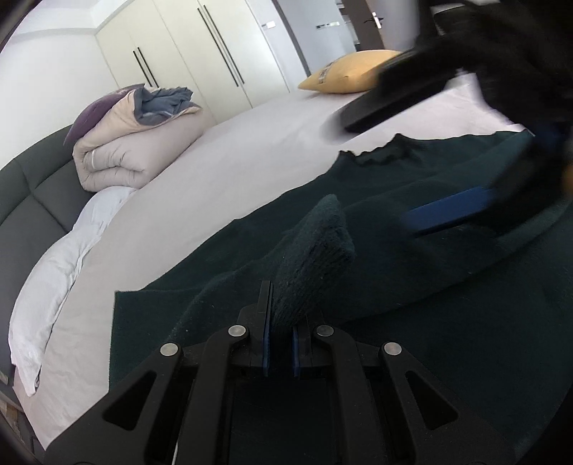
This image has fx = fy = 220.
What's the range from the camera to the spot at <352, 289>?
The depth is 0.153 m.
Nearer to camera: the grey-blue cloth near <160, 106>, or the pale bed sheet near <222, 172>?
The pale bed sheet is closest.
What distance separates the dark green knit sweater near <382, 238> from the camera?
Approximately 0.165 m.
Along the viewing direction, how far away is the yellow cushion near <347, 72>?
About 0.603 m.
